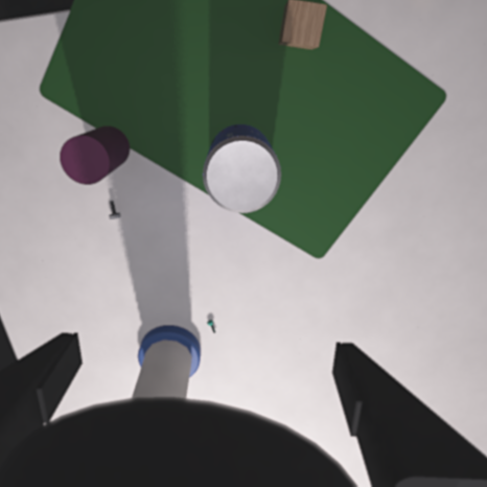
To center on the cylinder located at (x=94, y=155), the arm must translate left.
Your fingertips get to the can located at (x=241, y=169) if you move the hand 0.9 cm to the right, 0.1 cm up and 26.1 cm forward.
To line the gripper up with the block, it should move 6.7 cm to the right and 12.9 cm up.
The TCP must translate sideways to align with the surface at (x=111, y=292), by 16.9 cm to the left.
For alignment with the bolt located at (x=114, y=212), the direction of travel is left.
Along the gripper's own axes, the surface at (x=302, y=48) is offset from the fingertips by 7.3 cm to the right, 11.0 cm up and 37.4 cm forward.
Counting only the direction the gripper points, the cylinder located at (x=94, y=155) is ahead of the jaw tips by 28.2 cm.
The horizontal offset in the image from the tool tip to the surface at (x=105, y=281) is 17.6 cm to the left.
